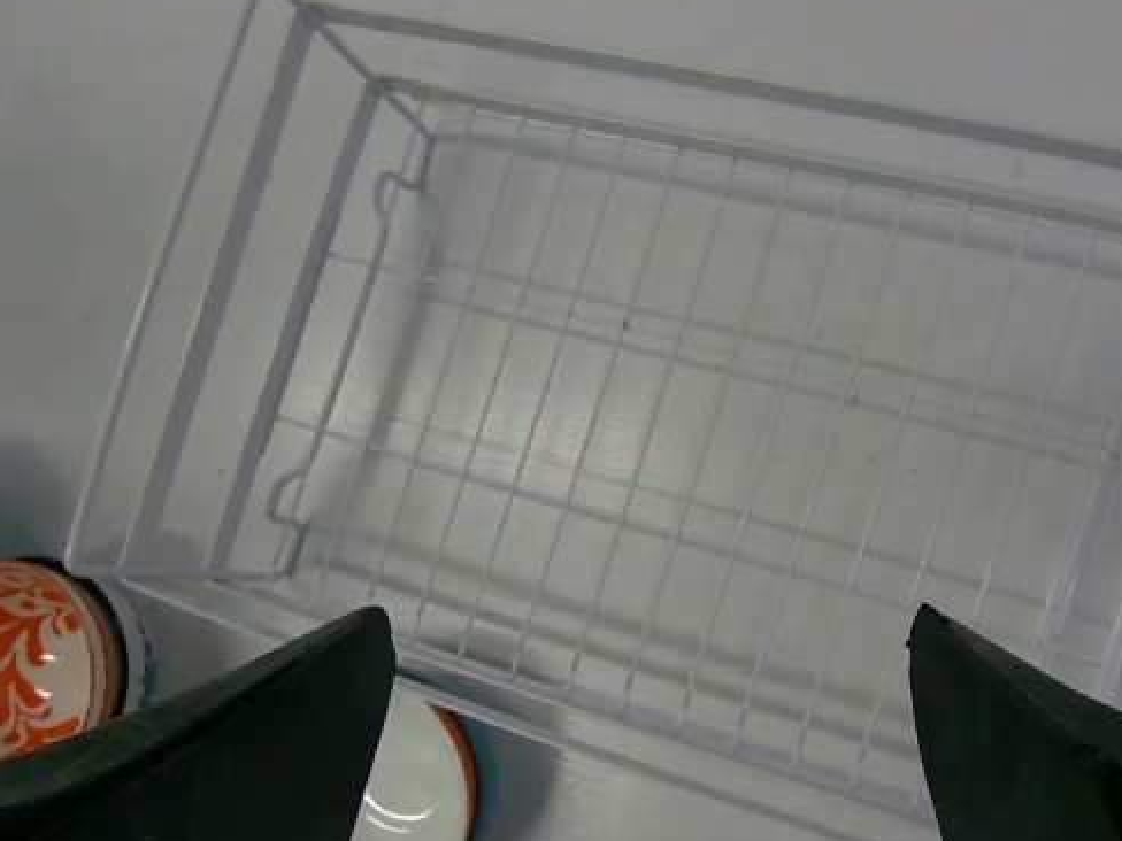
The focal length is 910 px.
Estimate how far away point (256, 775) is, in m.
0.104
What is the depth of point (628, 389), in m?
0.455
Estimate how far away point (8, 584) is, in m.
0.458
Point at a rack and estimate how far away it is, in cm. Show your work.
Position in the image: (647, 375)
Edge pixels: (579, 747), (792, 87)
Span in pixels = sqrt((792 - 579)^2 + (747 - 87)^2) = 694 px
True span: about 33.9 cm
Depth = focal length * true span / span in pixels = 910 * 33.9 / 694 = 44.5 cm
